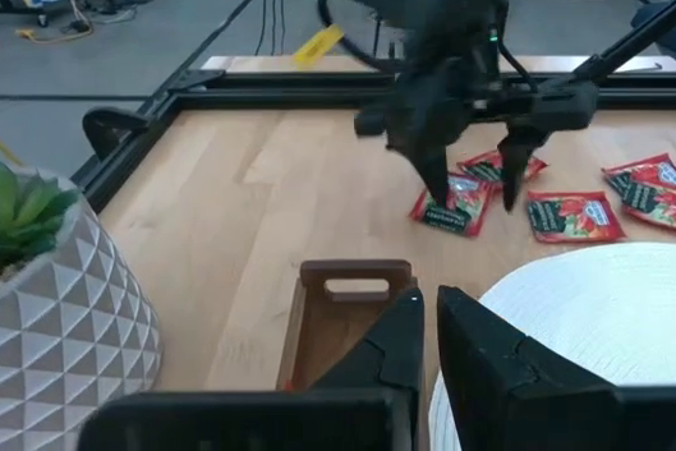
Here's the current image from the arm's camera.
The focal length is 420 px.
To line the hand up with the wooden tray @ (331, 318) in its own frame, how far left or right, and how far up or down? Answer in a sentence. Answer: The alignment correction needed for the wooden tray @ (331, 318) in gripper coordinates is 49mm left and 103mm down.
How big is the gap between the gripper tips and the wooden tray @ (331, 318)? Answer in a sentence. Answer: Distance from the claw tips to the wooden tray @ (331, 318) is estimated at 188mm.
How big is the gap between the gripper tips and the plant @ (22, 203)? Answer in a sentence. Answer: Distance from the claw tips to the plant @ (22, 203) is estimated at 200mm.
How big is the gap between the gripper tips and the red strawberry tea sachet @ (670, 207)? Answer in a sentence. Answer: Distance from the claw tips to the red strawberry tea sachet @ (670, 207) is estimated at 355mm.
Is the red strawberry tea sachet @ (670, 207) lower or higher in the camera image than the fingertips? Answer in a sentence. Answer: The red strawberry tea sachet @ (670, 207) is higher in the camera image.
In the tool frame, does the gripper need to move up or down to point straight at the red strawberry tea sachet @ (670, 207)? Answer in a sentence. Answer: In the gripper frame, the vertical direction toward the red strawberry tea sachet @ (670, 207) is down.
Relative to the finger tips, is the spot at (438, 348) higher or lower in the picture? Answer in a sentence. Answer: The spot at (438, 348) is lower in the picture.
